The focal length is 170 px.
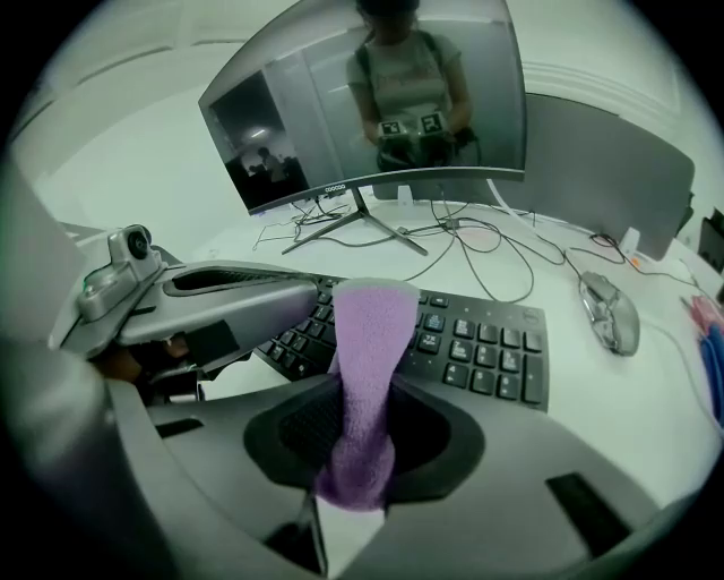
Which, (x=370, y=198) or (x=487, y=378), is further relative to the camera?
(x=370, y=198)

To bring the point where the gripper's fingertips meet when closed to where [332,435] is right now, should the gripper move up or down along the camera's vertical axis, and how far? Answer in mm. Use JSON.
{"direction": "down", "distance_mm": 25}

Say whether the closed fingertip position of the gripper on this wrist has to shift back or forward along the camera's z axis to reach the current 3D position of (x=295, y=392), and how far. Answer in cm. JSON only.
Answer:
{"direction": "back", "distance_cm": 4.0}

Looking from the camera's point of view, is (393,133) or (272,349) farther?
(393,133)

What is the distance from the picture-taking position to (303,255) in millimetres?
355

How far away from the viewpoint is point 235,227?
41.58 inches

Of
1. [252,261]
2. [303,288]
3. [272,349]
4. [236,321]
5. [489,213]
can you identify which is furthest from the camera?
[252,261]

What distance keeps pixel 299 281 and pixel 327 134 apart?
284 millimetres

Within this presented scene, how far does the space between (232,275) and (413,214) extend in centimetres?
38.9

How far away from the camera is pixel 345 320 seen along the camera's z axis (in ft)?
0.328

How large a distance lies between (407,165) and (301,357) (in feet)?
0.956

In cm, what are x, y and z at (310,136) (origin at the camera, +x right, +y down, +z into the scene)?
(-9.8, -26.7, 22.8)

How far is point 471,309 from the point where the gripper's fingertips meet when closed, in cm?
10.7

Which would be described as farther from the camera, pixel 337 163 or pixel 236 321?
pixel 337 163

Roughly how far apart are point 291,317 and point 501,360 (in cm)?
14.3

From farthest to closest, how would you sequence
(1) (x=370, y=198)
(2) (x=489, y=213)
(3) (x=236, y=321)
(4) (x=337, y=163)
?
1. (1) (x=370, y=198)
2. (2) (x=489, y=213)
3. (4) (x=337, y=163)
4. (3) (x=236, y=321)

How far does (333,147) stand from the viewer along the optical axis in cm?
23.6

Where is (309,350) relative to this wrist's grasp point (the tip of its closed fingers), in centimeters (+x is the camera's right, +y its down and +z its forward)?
(-4.6, 0.2, 4.2)

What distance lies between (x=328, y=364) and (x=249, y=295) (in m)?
0.090

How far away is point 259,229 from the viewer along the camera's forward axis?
693 mm

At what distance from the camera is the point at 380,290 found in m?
0.103

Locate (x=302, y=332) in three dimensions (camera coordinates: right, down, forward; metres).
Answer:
(-0.065, 0.042, 0.164)

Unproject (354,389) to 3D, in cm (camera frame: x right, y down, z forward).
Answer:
(-0.7, 5.3, 8.5)

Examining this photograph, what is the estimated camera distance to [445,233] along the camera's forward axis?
0.284 m

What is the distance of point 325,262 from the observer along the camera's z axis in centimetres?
31.0

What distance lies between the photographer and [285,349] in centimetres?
15.6

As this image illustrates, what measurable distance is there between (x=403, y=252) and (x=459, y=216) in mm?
175
